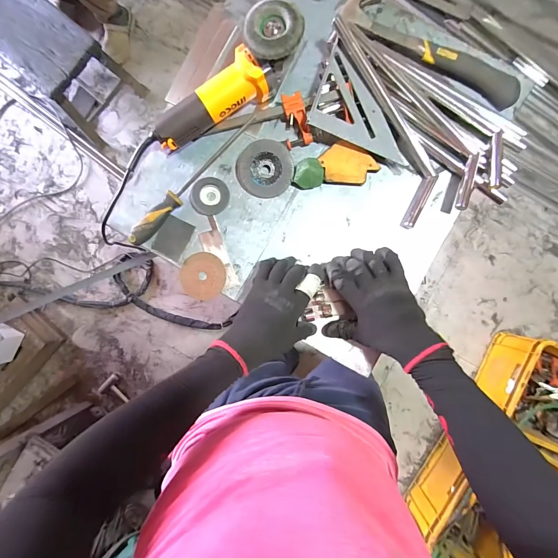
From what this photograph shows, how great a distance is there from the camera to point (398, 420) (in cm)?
144.2

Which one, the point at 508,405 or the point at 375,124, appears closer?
the point at 375,124

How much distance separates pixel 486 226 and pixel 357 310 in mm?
1315

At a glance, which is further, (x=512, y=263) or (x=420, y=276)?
(x=512, y=263)

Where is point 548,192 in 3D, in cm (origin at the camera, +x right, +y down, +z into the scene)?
(121.4, -38.9, 140.9)

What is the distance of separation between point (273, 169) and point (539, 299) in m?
1.549

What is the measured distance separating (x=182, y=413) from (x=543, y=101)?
190.4 centimetres

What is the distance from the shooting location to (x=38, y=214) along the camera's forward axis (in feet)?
4.960

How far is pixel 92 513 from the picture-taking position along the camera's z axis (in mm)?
310

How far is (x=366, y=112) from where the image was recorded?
528 millimetres

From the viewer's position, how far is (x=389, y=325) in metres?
0.448

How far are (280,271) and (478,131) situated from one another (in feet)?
1.366

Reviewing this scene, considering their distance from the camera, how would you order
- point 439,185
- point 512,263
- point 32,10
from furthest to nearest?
point 512,263 → point 32,10 → point 439,185

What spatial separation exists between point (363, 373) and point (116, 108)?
5.360 feet

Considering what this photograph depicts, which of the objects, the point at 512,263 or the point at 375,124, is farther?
the point at 512,263

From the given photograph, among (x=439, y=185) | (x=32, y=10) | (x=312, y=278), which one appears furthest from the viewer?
(x=32, y=10)

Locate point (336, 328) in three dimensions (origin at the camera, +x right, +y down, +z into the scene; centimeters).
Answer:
(9.4, 8.1, 51.1)

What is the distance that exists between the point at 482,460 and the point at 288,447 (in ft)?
0.730

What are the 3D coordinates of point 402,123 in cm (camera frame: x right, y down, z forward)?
(21.6, -27.1, 54.5)

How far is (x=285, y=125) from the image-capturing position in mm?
561

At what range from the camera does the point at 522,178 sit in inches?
55.61

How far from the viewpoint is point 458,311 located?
4.698 feet

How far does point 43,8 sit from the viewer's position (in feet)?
3.569
